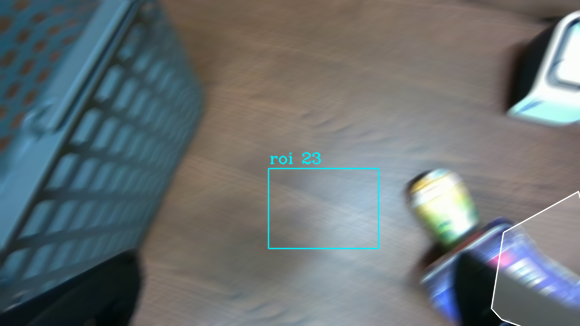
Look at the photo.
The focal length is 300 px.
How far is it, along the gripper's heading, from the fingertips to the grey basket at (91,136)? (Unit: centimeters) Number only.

13.6

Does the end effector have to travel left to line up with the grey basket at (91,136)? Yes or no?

Yes.

